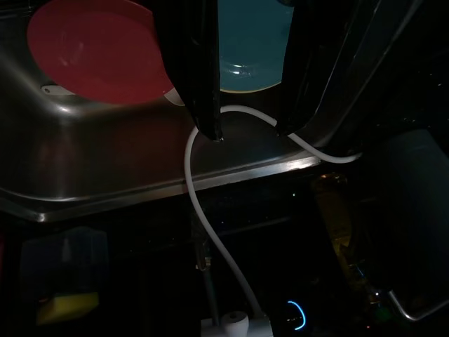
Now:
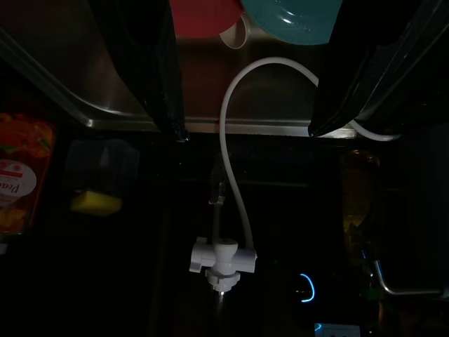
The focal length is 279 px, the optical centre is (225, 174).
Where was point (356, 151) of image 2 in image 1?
[323, 176]
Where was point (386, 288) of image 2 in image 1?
[407, 316]
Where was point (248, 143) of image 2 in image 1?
[219, 194]
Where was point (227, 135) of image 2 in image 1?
[197, 192]
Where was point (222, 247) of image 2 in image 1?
[233, 326]
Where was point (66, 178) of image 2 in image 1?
[25, 289]
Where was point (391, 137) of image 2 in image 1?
[353, 158]
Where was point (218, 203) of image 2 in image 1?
[206, 266]
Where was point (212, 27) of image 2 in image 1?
[156, 89]
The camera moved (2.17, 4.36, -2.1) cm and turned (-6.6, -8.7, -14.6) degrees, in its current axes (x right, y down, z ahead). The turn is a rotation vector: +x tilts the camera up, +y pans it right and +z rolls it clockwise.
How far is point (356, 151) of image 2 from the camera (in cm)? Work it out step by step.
Match in image 1: (323, 176)
Lens distortion: small
With the camera's turn undone = (323, 176) rotated by (6.6, 8.7, 14.6) degrees = (374, 175)
Parallax in y = 175 - 151 = 24 px
Pixels from centre = 175 - 174 = 1 px
Depth = (focal length * move down - pixels from centre * move ahead) / parallax = (279 * 4.36 - 1 * (-2.1)) / 24 = (1216.44 - (-2.1)) / 24 = 1218.54 / 24 = 50.8 cm
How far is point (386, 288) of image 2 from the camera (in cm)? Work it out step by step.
Match in image 1: (407, 316)
Lens distortion: small
With the camera's turn undone = (407, 316) rotated by (6.6, 8.7, 14.6) degrees = (418, 338)
Parallax in y = 338 - 288 = 50 px
Pixels from centre = 338 - 174 = 164 px
Depth = (focal length * move down - pixels from centre * move ahead) / parallax = (279 * 4.36 - 164 * (-2.1)) / 50 = (1216.44 - (-344.4)) / 50 = 1560.84 / 50 = 31.2 cm
